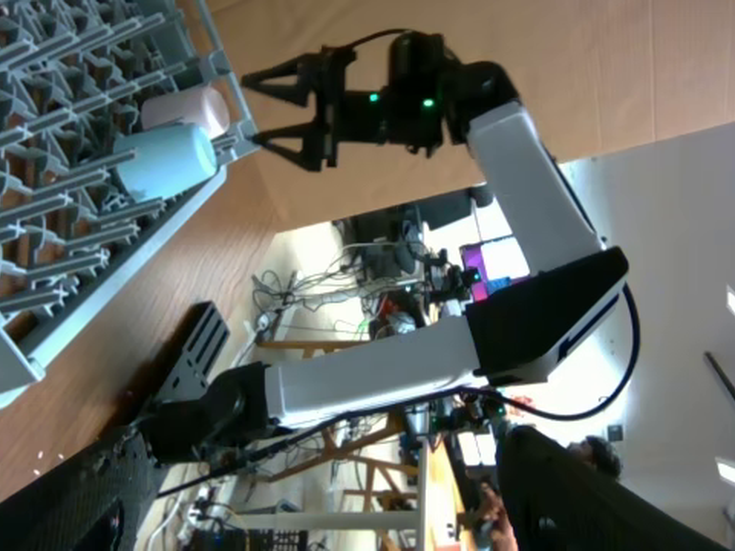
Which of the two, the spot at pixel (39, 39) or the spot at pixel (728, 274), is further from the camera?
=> the spot at pixel (728, 274)
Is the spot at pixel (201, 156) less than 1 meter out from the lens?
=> yes
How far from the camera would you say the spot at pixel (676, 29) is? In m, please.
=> 0.72 meters
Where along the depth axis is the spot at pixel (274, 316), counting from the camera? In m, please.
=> 2.56 meters
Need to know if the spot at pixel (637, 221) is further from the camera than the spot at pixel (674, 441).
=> no
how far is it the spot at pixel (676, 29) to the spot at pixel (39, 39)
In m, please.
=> 0.80 meters
